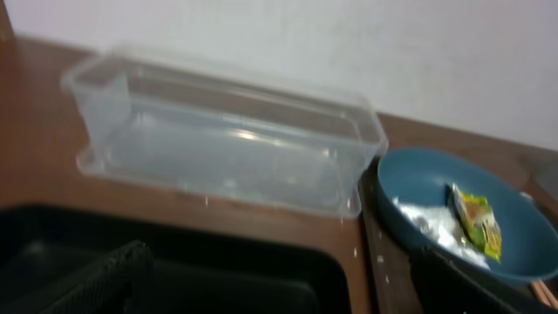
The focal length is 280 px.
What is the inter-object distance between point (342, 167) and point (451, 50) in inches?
15.96

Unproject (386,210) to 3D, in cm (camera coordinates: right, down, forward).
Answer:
(11.6, 5.8, 31.0)

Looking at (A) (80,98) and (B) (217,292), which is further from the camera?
(A) (80,98)

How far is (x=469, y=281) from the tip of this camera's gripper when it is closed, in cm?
5.4

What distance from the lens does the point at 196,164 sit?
0.32 metres

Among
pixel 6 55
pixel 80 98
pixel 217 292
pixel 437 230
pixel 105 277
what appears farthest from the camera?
pixel 6 55

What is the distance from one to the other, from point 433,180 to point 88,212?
1.375ft

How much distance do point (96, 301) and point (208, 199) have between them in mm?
249

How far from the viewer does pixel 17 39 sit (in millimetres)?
547

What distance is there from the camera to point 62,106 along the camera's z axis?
40.3cm

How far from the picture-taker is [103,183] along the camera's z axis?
0.30 m

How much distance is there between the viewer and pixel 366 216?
0.34 metres

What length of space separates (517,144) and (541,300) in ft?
1.49

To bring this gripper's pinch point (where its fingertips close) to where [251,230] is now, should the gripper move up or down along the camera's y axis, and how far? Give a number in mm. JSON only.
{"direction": "down", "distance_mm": 41}

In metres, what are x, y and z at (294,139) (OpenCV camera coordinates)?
(0.014, -0.019, 0.294)

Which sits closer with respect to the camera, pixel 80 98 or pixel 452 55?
pixel 80 98

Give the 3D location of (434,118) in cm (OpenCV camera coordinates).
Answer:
(33.8, -8.7, 62.0)

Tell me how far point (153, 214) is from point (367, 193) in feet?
0.85

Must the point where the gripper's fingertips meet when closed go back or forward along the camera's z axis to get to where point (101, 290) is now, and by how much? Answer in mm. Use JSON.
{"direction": "back", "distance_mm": 24}

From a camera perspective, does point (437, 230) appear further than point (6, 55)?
No

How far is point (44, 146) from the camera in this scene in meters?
0.33

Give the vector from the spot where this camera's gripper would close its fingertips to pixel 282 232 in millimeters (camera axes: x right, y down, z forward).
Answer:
(2, 45, 203)

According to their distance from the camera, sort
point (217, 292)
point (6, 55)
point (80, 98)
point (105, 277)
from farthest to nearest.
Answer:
point (6, 55)
point (80, 98)
point (217, 292)
point (105, 277)

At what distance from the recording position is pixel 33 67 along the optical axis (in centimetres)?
47.8

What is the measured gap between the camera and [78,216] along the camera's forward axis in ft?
0.74

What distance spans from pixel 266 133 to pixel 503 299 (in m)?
0.25

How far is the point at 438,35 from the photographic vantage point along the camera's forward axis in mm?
523
